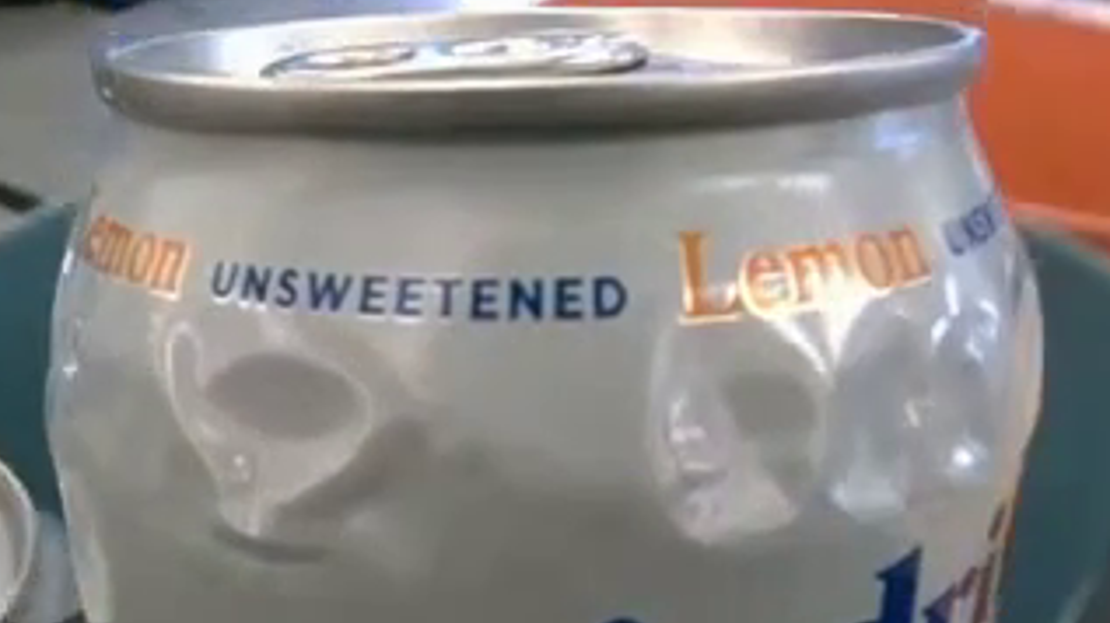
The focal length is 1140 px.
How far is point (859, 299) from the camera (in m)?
0.06
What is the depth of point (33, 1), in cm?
325.9
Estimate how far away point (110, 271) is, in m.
0.06
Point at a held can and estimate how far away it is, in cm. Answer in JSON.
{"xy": [547, 512], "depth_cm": 5.3}
